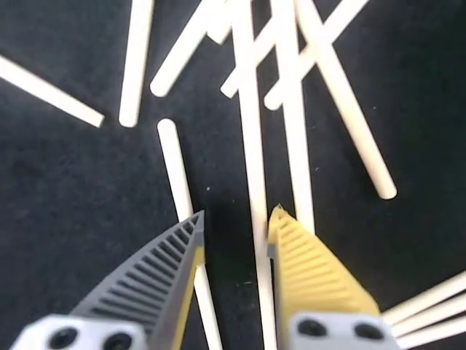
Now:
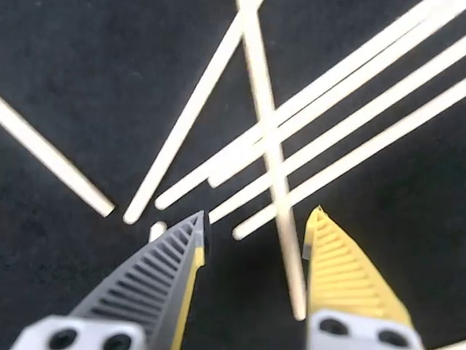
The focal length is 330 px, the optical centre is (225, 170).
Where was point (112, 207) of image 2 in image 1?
[102, 117]
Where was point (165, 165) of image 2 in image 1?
[145, 32]
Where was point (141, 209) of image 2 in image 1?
[137, 105]
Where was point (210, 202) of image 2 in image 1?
[220, 66]
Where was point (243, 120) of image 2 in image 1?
out of view
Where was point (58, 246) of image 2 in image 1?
[62, 184]
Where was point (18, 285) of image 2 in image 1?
[38, 243]
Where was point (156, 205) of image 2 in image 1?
[155, 93]
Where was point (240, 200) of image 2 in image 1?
[260, 51]
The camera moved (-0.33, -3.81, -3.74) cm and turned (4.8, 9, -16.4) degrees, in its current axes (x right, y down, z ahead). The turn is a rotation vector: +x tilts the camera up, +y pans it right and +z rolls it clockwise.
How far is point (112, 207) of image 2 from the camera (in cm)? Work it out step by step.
Match in image 1: (102, 117)
Lens distortion: small
With the camera's turn undone = (102, 117) rotated by (-4.8, -9, 16.4) degrees = (60, 100)
Parallax in y = 100 − 207 = -107 px
Pixels from centre = 100 − 170 = -70 px
Depth = (focal length × move down − pixels from centre × move ahead) / parallax = (330 × (-3.81) − (-70) × (-3.74)) / (-107) = (-1257.3 − 261.8) / (-107) = -1519.1 / (-107) = 14.2 cm
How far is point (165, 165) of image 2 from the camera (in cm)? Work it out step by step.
Match in image 1: (145, 32)
Lens distortion: small
With the camera's turn undone = (145, 32) rotated by (-4.8, -9, 16.4) degrees = (132, 34)
Parallax in y = 34 − 165 = -131 px
Pixels from centre = 34 − 170 = -136 px
Depth = (focal length × move down − pixels from centre × move ahead) / parallax = (330 × (-3.81) − (-136) × (-3.74)) / (-131) = (-1257.3 − 508.64) / (-131) = -1765.94 / (-131) = 13.5 cm
